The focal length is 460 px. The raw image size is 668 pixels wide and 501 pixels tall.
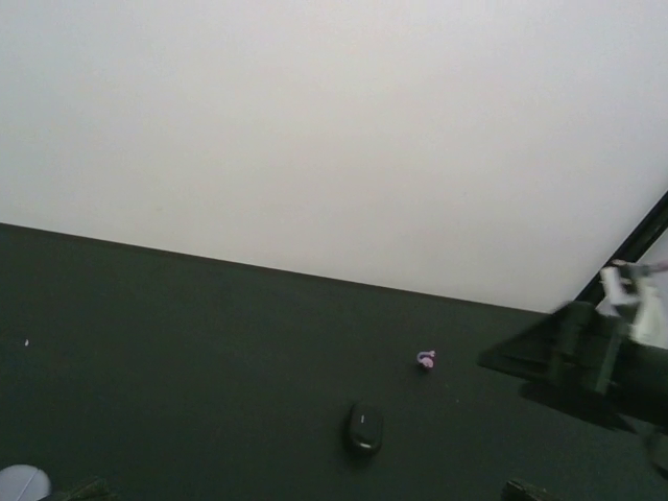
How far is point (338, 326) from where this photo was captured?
64.4 centimetres

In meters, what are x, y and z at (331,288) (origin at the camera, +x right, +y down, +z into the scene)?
(-0.005, 0.060, 0.714)

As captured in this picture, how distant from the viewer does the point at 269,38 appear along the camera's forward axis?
1.730 ft

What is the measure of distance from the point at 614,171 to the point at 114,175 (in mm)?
776

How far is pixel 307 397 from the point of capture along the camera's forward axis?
51.4cm

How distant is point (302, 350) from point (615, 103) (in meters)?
0.589

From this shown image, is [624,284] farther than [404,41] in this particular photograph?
No

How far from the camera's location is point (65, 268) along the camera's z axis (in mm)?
533

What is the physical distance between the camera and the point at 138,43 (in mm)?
495

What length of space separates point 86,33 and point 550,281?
85.5 cm

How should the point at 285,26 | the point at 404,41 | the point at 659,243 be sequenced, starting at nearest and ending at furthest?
the point at 285,26 < the point at 404,41 < the point at 659,243

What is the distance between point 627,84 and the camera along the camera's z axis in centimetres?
68.9

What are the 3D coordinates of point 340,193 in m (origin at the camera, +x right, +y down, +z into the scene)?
(0.009, -0.083, 0.668)

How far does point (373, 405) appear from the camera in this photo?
542mm

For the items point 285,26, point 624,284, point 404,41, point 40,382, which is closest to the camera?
point 624,284

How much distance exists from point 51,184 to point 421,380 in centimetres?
54.5

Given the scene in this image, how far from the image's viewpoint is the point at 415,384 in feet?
1.976

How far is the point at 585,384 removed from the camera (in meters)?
0.333

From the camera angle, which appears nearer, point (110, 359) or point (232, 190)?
point (110, 359)

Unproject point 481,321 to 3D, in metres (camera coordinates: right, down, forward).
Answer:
(0.255, 0.124, 0.803)

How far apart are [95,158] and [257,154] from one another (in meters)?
0.204

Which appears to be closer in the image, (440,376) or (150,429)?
(150,429)

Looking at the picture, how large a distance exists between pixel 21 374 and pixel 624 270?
0.535 metres
